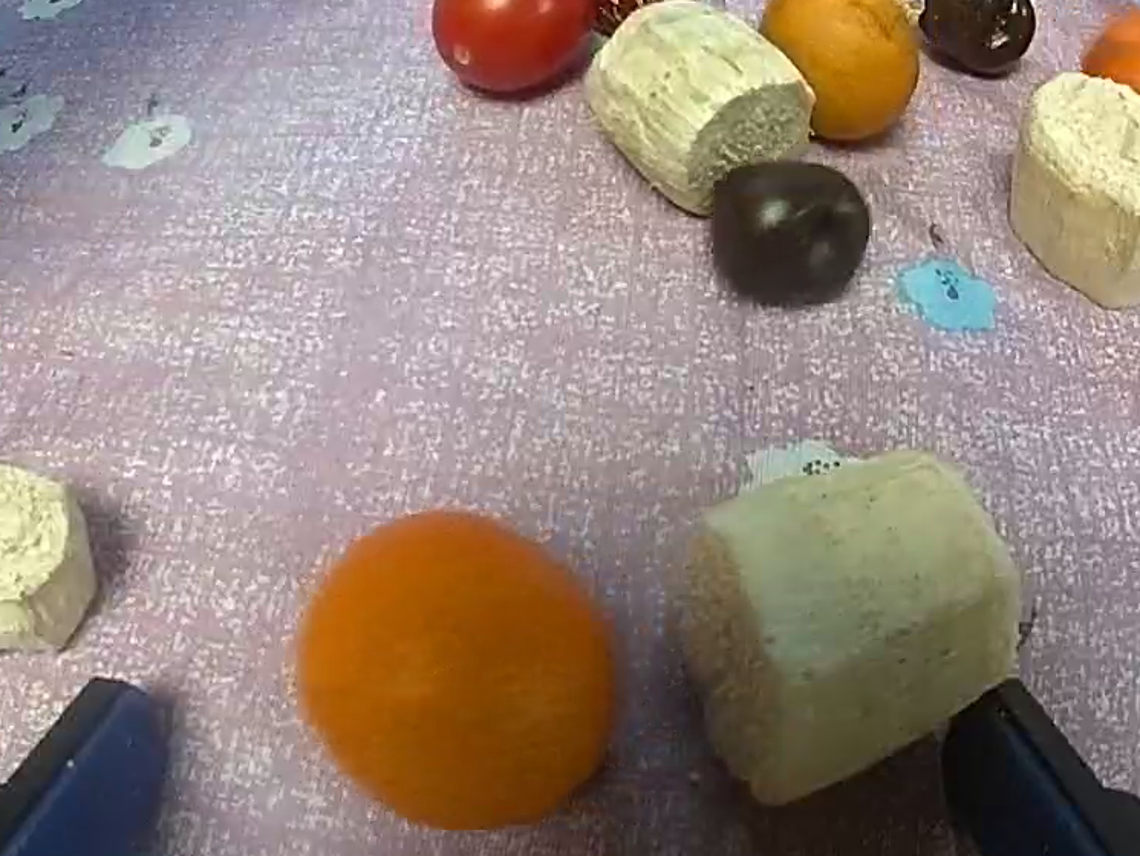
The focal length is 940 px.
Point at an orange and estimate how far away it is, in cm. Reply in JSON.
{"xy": [452, 656], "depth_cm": 9.0}
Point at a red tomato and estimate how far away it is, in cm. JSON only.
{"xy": [510, 20], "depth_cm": 15.9}
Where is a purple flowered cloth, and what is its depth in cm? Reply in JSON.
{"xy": [69, 144], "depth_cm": 17.3}
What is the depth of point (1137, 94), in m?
0.154
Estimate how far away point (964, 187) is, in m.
0.163
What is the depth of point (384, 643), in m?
0.090
